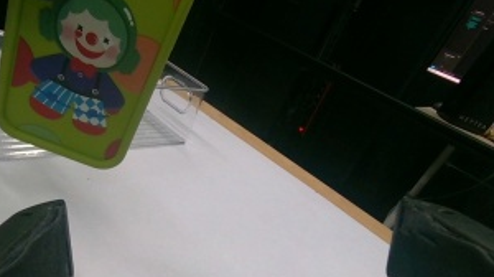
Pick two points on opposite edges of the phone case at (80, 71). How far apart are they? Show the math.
True size ≈ 7.7 cm
Edge pixels: (0, 60), (155, 82)
Size in the image = sqrt((155 - 0)^2 + (82 - 60)^2) = 157 px
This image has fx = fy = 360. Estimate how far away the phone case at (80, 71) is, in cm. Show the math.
Depth = focal length * true size / size in the image = 360 * 7.7 / 157 = 17.7 cm
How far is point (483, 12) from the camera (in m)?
1.271
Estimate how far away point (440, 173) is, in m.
1.472
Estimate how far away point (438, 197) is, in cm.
150.2
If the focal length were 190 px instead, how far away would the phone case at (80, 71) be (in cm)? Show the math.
Depth = focal length * true size / size in the image = 190 * 7.7 / 157 = 9.3 cm
